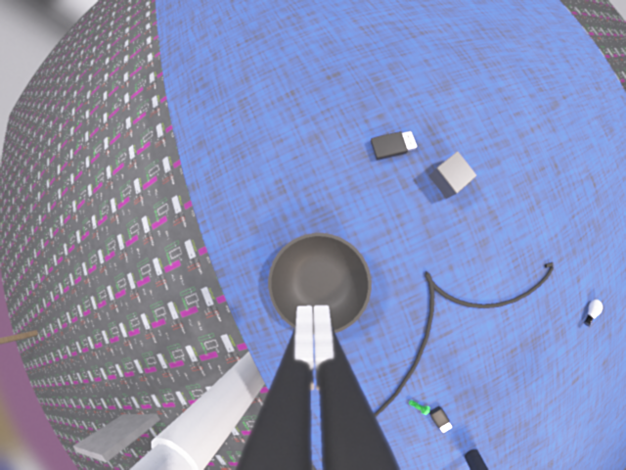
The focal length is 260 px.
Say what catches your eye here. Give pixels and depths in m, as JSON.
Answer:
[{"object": "bolt", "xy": [420, 406], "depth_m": 0.225}, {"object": "cube", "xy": [452, 175], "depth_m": 0.209}, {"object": "bulb", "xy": [593, 311], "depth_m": 0.183}, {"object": "plug", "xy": [392, 145], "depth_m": 0.237}, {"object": "bowl", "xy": [320, 279], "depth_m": 0.249}]

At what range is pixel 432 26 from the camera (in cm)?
24.3

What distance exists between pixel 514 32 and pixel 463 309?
1.327 feet

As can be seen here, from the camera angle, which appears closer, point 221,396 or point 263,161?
point 263,161

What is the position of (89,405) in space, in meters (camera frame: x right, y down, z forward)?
(-1.937, 1.479, 1.326)

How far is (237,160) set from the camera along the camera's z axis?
27.2 centimetres

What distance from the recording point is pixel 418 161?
24.3 centimetres

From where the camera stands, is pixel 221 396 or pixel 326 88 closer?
pixel 326 88

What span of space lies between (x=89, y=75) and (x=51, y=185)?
1.058 meters

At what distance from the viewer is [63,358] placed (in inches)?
54.54

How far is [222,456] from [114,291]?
120.9 cm

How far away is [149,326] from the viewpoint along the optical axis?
3.974 feet

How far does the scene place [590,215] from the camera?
0.665 feet

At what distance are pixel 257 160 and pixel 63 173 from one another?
7.740 feet

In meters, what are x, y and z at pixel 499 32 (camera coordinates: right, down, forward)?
(0.268, -0.290, 0.227)

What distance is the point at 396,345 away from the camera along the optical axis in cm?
23.9

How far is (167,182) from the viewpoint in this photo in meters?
1.220

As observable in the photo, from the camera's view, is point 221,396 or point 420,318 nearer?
point 420,318
